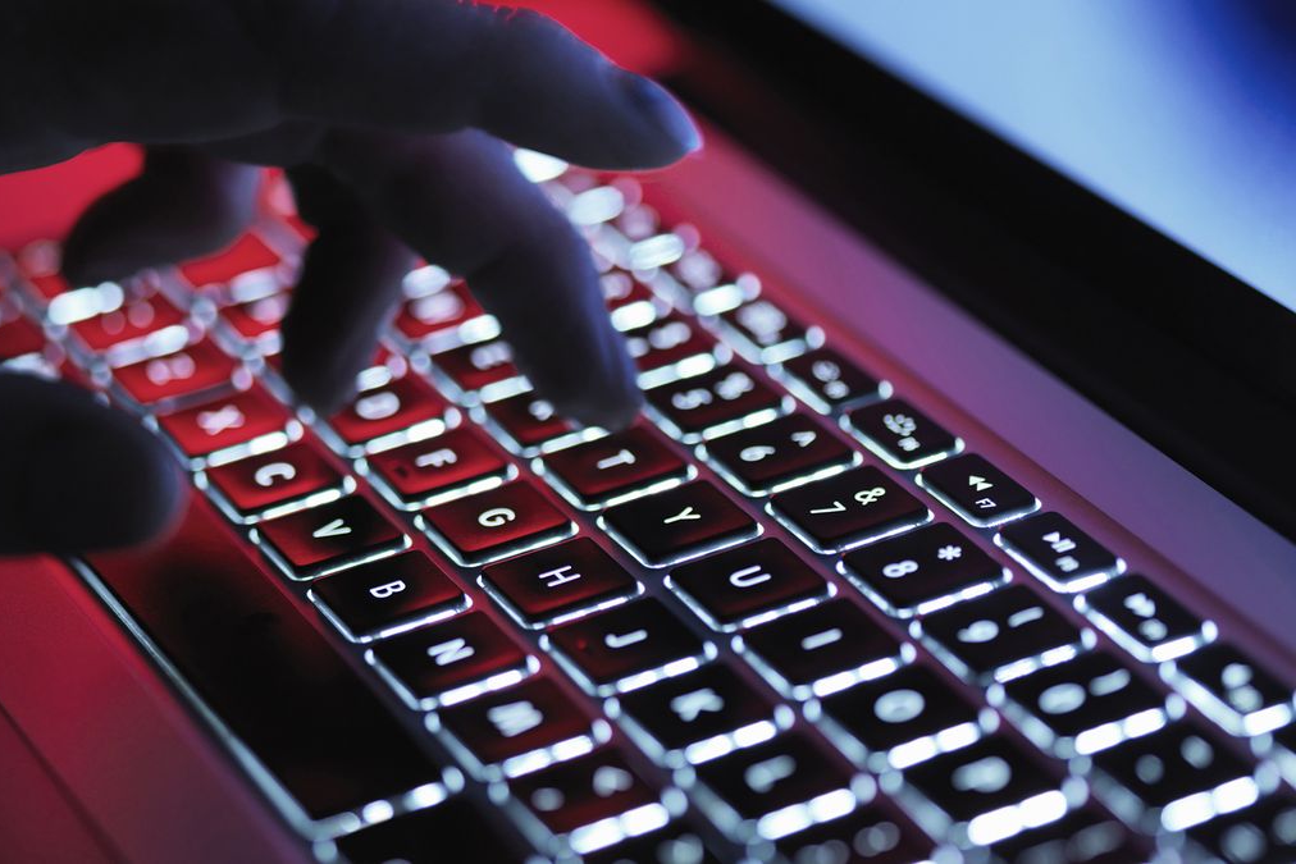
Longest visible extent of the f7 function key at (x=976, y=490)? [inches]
0.6in or so.
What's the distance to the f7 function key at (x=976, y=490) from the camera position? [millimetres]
Looks like 325mm.
